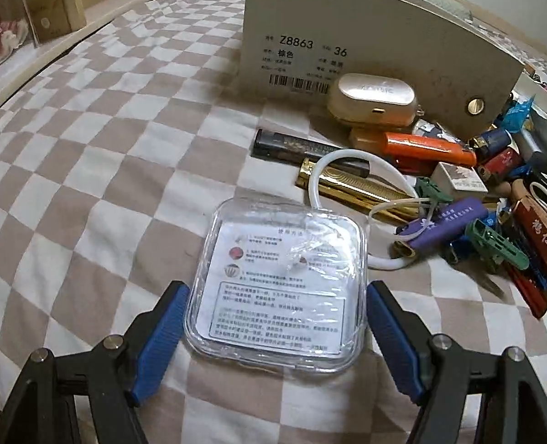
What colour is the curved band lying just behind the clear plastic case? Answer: White
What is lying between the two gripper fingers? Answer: It is a clear, rounded-square plastic case with a printed paper label.
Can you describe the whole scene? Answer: A gripper reaches over a checked cloth, with a clear plastic case carrying a printed label between its fingers. Behind the case and to the right is a jumble of small colourful items, including an orange cylinder and a white band. A pale box with printed markings stands at the back.
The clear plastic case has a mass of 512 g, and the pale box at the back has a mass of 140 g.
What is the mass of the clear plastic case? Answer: The clear plastic case has a mass of 512 g.
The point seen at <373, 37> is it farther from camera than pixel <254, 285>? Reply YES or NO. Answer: YES.
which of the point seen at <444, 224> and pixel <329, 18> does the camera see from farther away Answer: Pixel <329, 18>.
